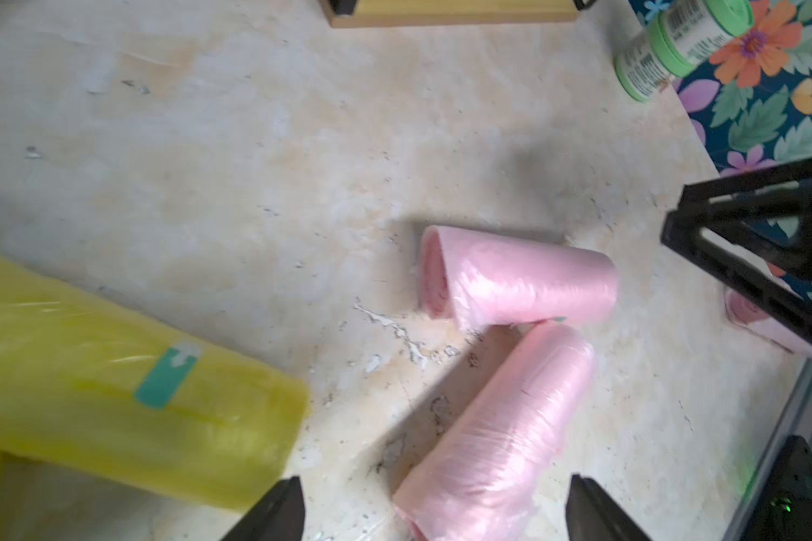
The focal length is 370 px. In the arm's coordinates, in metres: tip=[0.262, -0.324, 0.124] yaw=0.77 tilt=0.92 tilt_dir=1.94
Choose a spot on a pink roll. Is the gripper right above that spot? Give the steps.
Pink roll: pixel (490, 280)
Spot straight below the gripper: (347, 467)
Error right in the image ≈ 0.061 m
Error up in the image ≈ 0.090 m
Image right, in the arm's axes = (cos(yaw), sin(yaw)) = (cos(0.77), sin(0.77)) = (0.718, 0.696)
Image up, in the arm's axes = (-sin(yaw), cos(yaw)) = (-0.696, 0.718)
Move = error right * image right + error up * image up = 0.061 * (0.718, 0.696) + 0.090 * (-0.696, 0.718) = (-0.019, 0.107) m
New position = tip + move = (0.262, -0.324) + (-0.019, 0.107) = (0.243, -0.217) m
Length of the move = sqrt((-0.019)^2 + 0.107^2) = 0.109 m
Lined up (within 0.02 m)? 0.109 >= 0.02, so no
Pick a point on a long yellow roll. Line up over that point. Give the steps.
Long yellow roll: pixel (74, 384)
Spot straight below the gripper: (347, 467)
Error right in the image ≈ -0.100 m
Error up in the image ≈ 0.029 m
Image right, in the arm's axes = (cos(yaw), sin(yaw)) = (cos(0.77), sin(0.77)) = (0.718, 0.696)
Image up, in the arm's axes = (-sin(yaw), cos(yaw)) = (-0.696, 0.718)
Move = error right * image right + error up * image up = -0.100 * (0.718, 0.696) + 0.029 * (-0.696, 0.718) = (-0.092, -0.049) m
New position = tip + move = (0.262, -0.324) + (-0.092, -0.049) = (0.170, -0.373) m
Length of the move = sqrt((-0.092)^2 + (-0.049)^2) = 0.104 m
Already lined up (within 0.02 m)? 0.104 >= 0.02, so no
